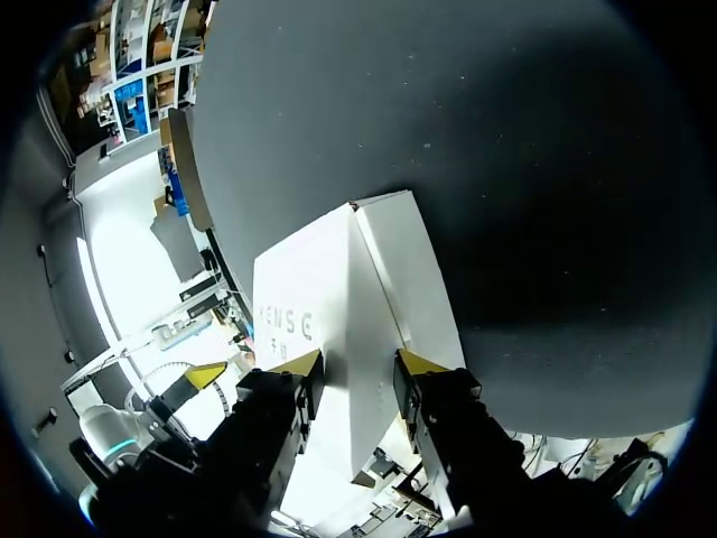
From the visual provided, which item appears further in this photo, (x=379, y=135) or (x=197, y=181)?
(x=197, y=181)

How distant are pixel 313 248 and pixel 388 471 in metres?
5.09

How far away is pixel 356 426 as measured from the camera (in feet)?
0.31

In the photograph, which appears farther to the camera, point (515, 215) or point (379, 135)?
point (379, 135)

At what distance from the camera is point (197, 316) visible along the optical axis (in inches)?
46.70

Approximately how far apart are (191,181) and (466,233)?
77.84 inches

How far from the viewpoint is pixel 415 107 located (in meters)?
0.09

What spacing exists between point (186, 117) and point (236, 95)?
224.1 centimetres

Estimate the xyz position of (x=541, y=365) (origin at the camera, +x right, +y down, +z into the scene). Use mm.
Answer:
(101, 54, 96)

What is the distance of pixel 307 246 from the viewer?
0.12 metres

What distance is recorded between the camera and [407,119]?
9.9cm

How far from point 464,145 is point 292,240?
10.6cm

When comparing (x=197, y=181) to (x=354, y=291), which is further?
(x=197, y=181)

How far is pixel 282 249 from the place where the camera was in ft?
0.48

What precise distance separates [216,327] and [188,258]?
3.209ft

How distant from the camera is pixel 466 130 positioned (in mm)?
82

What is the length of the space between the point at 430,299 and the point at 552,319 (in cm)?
6.7

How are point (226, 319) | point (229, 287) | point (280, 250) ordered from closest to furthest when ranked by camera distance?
point (280, 250) < point (229, 287) < point (226, 319)

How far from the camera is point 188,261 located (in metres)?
2.38

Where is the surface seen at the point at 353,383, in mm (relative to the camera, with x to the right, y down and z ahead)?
(-3, 50, 96)

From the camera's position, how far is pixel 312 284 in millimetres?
118

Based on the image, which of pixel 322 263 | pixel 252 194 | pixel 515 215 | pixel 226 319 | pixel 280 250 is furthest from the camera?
pixel 226 319

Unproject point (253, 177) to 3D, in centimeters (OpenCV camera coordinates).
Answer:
(-13.7, -11.7, 26.3)
